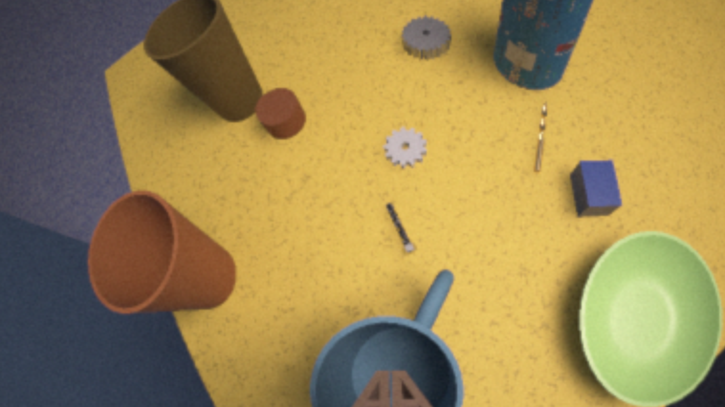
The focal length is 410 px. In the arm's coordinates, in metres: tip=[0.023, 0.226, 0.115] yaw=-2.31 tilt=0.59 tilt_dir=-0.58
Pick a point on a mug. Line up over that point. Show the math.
Mug: pixel (389, 356)
Spot straight below the gripper: (412, 360)
Offset right in the image ≈ -0.017 m
Offset up in the image ≈ 0.004 m
Image right, in the arm's axes = (cos(yaw), sin(yaw)) = (cos(-2.31), sin(-2.31)) = (-0.674, -0.739)
Image up, in the arm's axes = (-sin(yaw), cos(yaw)) = (0.739, -0.674)
Move = offset right * image right + offset up * image up = -0.017 * (-0.674, -0.739) + 0.004 * (0.739, -0.674) = (0.014, 0.010) m
Goal = tip + move = (0.023, 0.226) + (0.014, 0.010) = (0.037, 0.236) m
Distance to move = sqrt(0.014^2 + 0.010^2) = 0.017 m
Lined up to begin with (within 0.02 m)? 0.017 < 0.02, so yes
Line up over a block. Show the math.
Block: pixel (595, 188)
Spot straight below the gripper: (412, 360)
Offset right in the image ≈ 0.140 m
Offset up in the image ≈ 0.114 m
Image right, in the arm's axes = (cos(yaw), sin(yaw)) = (cos(-2.31), sin(-2.31)) = (-0.674, -0.739)
Image up, in the arm's axes = (-sin(yaw), cos(yaw)) = (0.739, -0.674)
Move = offset right * image right + offset up * image up = 0.140 * (-0.674, -0.739) + 0.114 * (0.739, -0.674) = (-0.010, -0.180) m
Goal = tip + move = (0.023, 0.226) + (-0.010, -0.180) = (0.013, 0.046) m
Distance to move = sqrt((-0.010)^2 + (-0.180)^2) = 0.180 m
Lined up to begin with (within 0.02 m)? 0.180 >= 0.02, so no
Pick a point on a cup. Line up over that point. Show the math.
Cup: pixel (146, 255)
Spot straight below the gripper: (412, 360)
Offset right in the image ≈ -0.195 m
Offset up in the image ≈ 0.075 m
Image right, in the arm's axes = (cos(yaw), sin(yaw)) = (cos(-2.31), sin(-2.31)) = (-0.674, -0.739)
Image up, in the arm's axes = (-sin(yaw), cos(yaw)) = (0.739, -0.674)
Move = offset right * image right + offset up * image up = -0.195 * (-0.674, -0.739) + 0.075 * (0.739, -0.674) = (0.187, 0.094) m
Goal = tip + move = (0.023, 0.226) + (0.187, 0.094) = (0.210, 0.320) m
Distance to move = sqrt(0.187^2 + 0.094^2) = 0.209 m
Lined up to begin with (within 0.02 m)? 0.209 >= 0.02, so no
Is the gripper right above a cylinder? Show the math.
Cylinder: pixel (280, 113)
Spot straight below the gripper: (412, 360)
Offset right in the image ≈ -0.098 m
Offset up in the image ≈ 0.194 m
Image right, in the arm's axes = (cos(yaw), sin(yaw)) = (cos(-2.31), sin(-2.31)) = (-0.674, -0.739)
Image up, in the arm's axes = (-sin(yaw), cos(yaw)) = (0.739, -0.674)
Move = offset right * image right + offset up * image up = -0.098 * (-0.674, -0.739) + 0.194 * (0.739, -0.674) = (0.209, -0.058) m
Goal = tip + move = (0.023, 0.226) + (0.209, -0.058) = (0.232, 0.168) m
Distance to move = sqrt(0.209^2 + (-0.058)^2) = 0.217 m
Lined up (within 0.02 m)? 0.217 >= 0.02, so no
